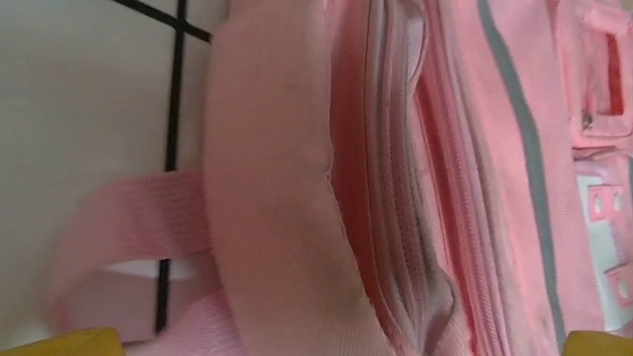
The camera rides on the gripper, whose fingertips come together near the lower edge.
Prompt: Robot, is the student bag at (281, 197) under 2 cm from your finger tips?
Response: nope

